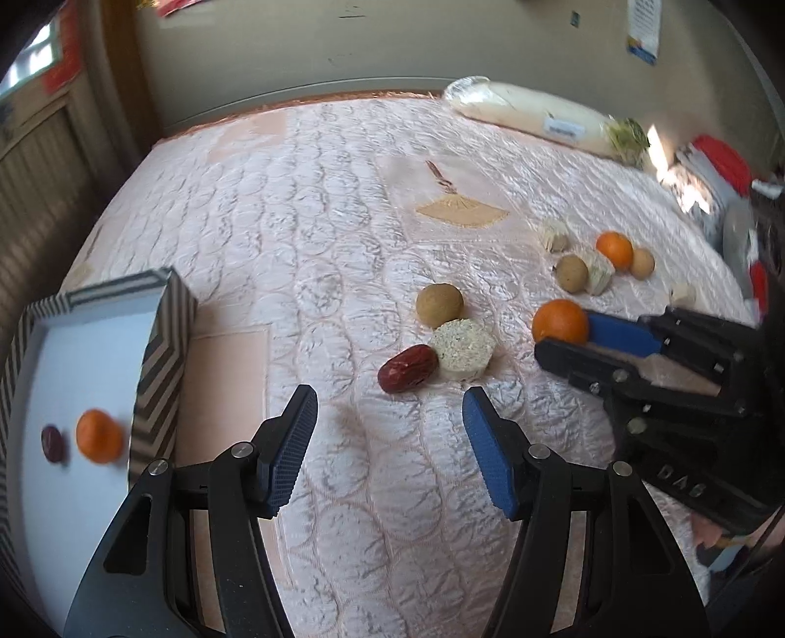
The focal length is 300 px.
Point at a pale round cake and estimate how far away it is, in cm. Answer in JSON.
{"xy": [463, 351], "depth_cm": 13.8}
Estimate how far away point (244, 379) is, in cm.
14.2
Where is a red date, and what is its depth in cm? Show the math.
Location: (407, 367)
Endpoints: (380, 388), (436, 353)
Apparent size = √((436 - 380)² + (388 - 353)²) = 66 px
Real size ≈ 3.0 cm
Distance = focal length × real size / apparent size = 300 × 3.0 / 66 = 13.6 cm
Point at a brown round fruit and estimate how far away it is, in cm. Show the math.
Location: (438, 304)
Endpoints: (416, 314), (462, 293)
Apparent size = √((462 - 416)² + (314 - 293)²) = 51 px
Real size ≈ 2.7 cm
Distance = focal length × real size / apparent size = 300 × 2.7 / 51 = 15.9 cm
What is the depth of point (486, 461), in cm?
8.7
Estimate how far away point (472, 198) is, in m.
0.232
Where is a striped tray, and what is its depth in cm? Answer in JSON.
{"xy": [167, 344], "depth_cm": 12.8}
